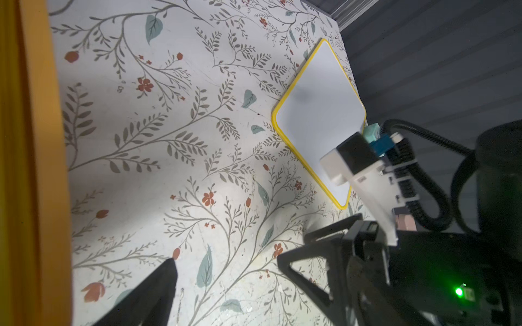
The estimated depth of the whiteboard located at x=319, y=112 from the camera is 34.2 centimetres.
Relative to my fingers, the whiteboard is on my right.
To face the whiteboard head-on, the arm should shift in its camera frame up.
